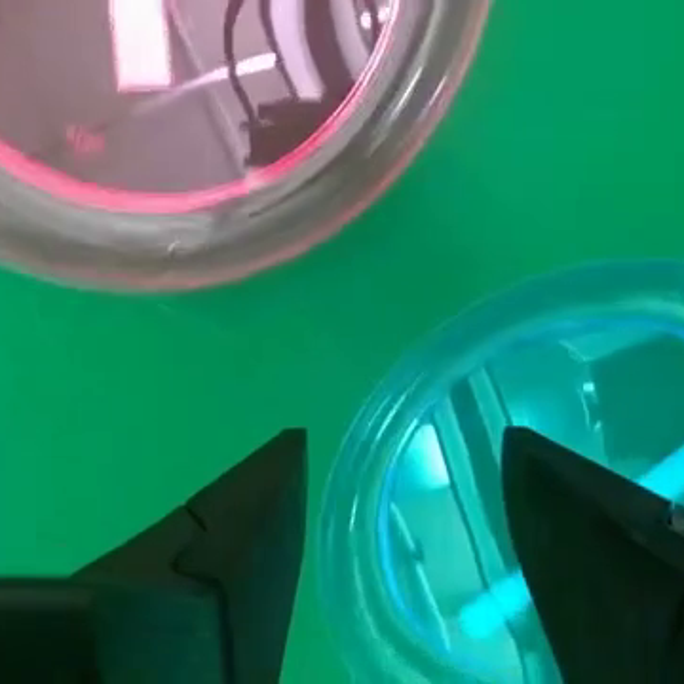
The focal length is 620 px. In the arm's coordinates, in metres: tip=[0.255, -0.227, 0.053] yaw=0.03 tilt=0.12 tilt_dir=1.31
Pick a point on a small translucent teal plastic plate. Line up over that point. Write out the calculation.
Small translucent teal plastic plate: pixel (658, 361)
Where the gripper would land: (372, 357)
Offset right in the picture ≈ 0.082 m
Offset up in the picture ≈ -0.002 m
Picture right, in the arm's axes = (cos(yaw), sin(yaw)) = (cos(0.03), sin(0.03)) = (1.000, 0.030)
Picture up, in the arm's axes = (-sin(yaw), cos(yaw)) = (-0.030, 1.000)
Move = offset right × picture right + offset up × picture up = 0.082 × (1.000, 0.030) + (-0.002) × (-0.030, 1.000) = (0.082, 0.000) m
Target = tip + move = (0.255, -0.227) + (0.082, 0.000) = (0.337, -0.227) m
Distance to move = √(0.082² + 0.000²) = 0.082 m
Lined up before the move (within 0.02 m)? 0.082 ≥ 0.02, so no
